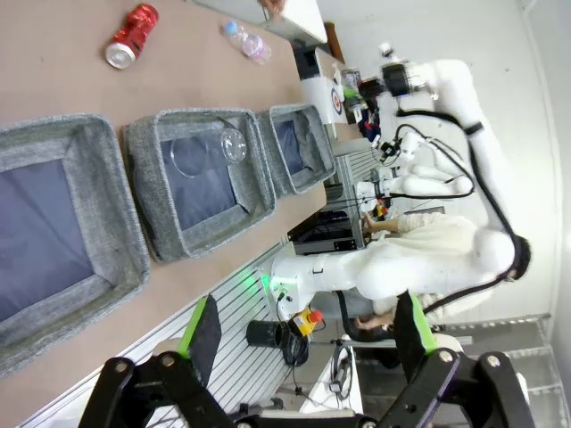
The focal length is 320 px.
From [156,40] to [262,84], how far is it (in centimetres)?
37.1

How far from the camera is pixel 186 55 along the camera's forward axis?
577mm

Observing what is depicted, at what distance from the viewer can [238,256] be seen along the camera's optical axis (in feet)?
2.204

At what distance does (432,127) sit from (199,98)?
3.105 metres

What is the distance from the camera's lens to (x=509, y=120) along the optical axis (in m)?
2.647

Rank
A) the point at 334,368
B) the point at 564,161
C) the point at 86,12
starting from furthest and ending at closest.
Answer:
the point at 564,161 → the point at 334,368 → the point at 86,12

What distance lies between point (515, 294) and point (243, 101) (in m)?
3.776

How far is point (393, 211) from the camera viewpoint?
2.742m

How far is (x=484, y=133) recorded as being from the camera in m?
0.672

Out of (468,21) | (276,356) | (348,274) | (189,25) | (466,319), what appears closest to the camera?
(189,25)

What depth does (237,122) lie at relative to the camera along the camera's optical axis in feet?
2.113

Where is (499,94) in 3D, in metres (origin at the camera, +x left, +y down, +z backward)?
(-2.137, -1.264, -2.627)

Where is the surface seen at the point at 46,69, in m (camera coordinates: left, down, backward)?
(0.333, -0.207, -0.320)

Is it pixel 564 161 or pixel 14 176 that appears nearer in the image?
pixel 14 176

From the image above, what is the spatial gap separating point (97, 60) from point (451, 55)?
11.159 feet

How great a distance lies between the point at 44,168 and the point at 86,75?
0.162 m

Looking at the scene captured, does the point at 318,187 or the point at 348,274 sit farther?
the point at 318,187

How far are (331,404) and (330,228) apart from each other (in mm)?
1512

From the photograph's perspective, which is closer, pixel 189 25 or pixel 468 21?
pixel 189 25

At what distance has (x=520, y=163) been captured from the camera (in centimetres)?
270.3

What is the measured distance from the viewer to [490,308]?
3.251 metres

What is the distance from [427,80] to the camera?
733 mm

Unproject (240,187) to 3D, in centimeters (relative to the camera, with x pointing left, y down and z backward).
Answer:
(10.2, -6.7, -67.7)
